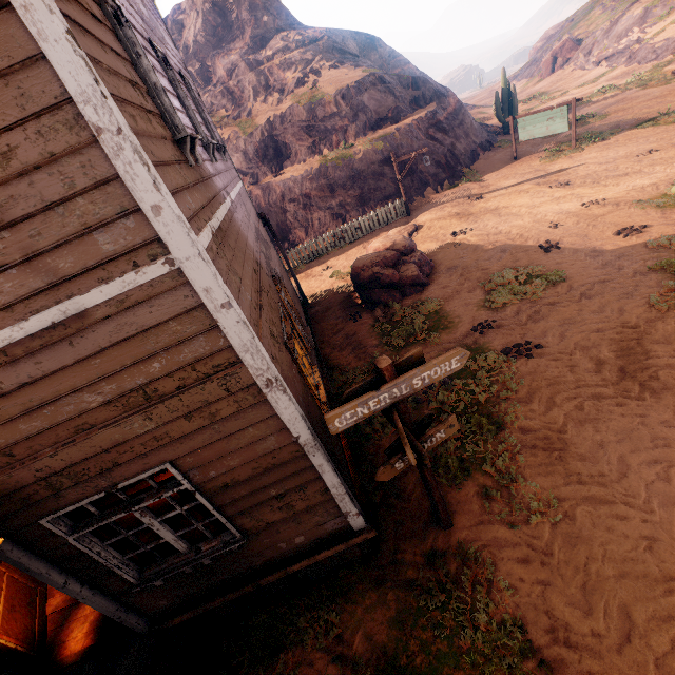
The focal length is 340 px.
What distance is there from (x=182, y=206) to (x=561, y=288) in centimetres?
904

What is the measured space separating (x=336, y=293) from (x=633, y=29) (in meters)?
41.7

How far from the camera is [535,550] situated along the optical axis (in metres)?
4.42

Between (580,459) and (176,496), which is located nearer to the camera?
(580,459)

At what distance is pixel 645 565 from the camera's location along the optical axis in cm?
395

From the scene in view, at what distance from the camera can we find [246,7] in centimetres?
3366

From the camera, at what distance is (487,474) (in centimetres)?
544

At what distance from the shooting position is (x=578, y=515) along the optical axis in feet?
14.9

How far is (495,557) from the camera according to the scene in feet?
14.8

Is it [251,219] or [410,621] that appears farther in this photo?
[251,219]

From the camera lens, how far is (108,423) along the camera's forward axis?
3025mm

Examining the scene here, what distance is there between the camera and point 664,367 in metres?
5.90

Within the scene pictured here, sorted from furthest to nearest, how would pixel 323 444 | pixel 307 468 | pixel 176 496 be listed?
pixel 176 496 → pixel 323 444 → pixel 307 468

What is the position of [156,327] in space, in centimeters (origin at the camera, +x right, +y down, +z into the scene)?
(-145, -8, 271)

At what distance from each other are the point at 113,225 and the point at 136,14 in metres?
4.44

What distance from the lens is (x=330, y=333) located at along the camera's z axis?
10938 millimetres

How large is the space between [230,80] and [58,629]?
3823cm

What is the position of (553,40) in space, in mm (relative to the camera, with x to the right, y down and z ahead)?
(28199, -38816, 44125)

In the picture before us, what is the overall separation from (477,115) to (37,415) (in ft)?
145

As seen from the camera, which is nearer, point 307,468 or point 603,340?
point 307,468

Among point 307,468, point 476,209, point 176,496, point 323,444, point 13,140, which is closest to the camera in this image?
point 13,140

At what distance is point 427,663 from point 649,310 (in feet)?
25.0

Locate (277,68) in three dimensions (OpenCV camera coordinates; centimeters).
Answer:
(-489, -2211, 2769)
